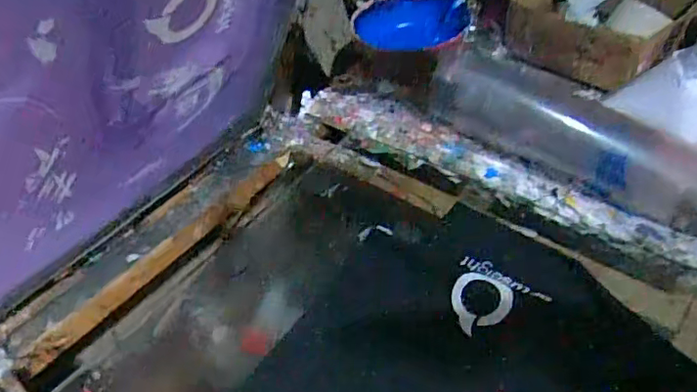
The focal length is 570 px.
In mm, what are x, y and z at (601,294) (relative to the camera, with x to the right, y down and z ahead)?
(249, 97, 566)

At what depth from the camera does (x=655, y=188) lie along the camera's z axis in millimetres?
628

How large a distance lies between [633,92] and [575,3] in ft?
0.67

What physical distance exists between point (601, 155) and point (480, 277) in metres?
0.22

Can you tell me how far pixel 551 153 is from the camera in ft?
2.25

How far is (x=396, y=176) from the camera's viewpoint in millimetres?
718

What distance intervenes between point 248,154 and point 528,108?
0.37 meters

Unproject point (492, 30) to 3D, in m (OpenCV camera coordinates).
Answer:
(0.208, -0.239, 0.822)

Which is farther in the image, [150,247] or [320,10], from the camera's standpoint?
[320,10]

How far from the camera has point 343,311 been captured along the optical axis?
1.962 ft

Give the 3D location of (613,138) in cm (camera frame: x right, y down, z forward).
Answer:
(30.6, -6.7, 66.1)

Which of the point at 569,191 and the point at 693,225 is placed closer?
the point at 693,225

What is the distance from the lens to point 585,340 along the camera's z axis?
1.801 ft

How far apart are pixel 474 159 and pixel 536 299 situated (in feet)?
0.68

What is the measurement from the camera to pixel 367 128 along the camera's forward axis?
0.78 meters

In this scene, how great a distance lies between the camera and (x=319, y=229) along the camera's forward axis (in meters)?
0.68

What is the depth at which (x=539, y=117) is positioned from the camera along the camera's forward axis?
0.70m

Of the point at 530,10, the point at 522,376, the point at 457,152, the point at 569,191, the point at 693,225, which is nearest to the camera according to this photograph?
the point at 522,376

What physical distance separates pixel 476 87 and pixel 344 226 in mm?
271

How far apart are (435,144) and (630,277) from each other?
0.28 metres

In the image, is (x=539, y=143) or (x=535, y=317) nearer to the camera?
(x=535, y=317)

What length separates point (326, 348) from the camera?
0.57 m

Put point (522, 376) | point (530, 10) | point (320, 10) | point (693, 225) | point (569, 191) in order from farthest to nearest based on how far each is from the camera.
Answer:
point (320, 10) → point (530, 10) → point (569, 191) → point (693, 225) → point (522, 376)
